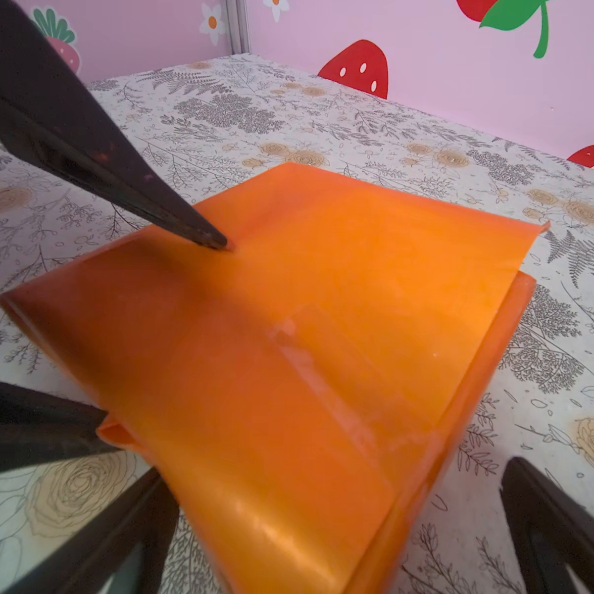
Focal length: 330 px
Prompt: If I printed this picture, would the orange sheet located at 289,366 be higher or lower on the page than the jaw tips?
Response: Higher.

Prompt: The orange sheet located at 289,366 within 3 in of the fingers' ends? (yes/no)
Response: Yes.

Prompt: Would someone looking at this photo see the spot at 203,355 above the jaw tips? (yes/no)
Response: Yes.

